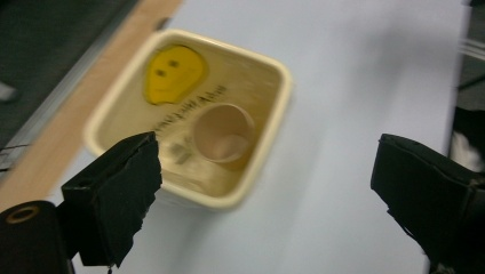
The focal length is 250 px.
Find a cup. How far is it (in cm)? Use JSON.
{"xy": [223, 133], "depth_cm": 36.6}
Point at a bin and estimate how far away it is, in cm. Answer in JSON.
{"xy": [267, 144], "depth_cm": 22.1}
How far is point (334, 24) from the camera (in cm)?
45.2
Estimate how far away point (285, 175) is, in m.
0.357
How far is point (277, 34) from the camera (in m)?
0.447
